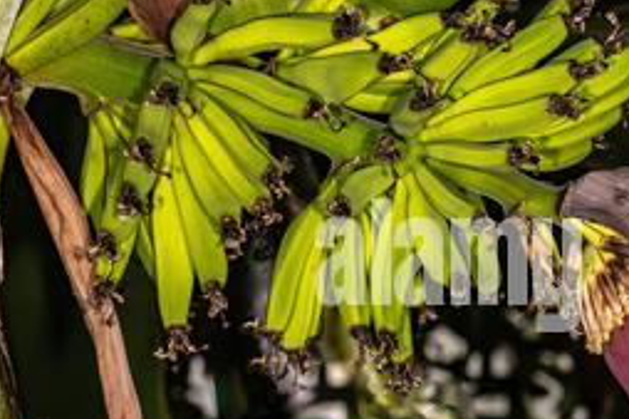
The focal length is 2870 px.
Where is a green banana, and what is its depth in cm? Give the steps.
Location: (300, 130)
Edge pixels: (199, 90), (372, 147)
Size in the image = √((372 − 199)² + (147 − 90)²) = 182 px
True size ≈ 12.1 cm
Depth = focal length × true size / size in the image = 2870 × 12.1 / 182 = 190.8 cm
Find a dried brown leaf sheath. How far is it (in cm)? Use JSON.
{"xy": [110, 363], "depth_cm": 183.3}
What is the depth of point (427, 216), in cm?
193.0
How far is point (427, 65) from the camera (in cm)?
190.4
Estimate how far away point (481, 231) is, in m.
1.902
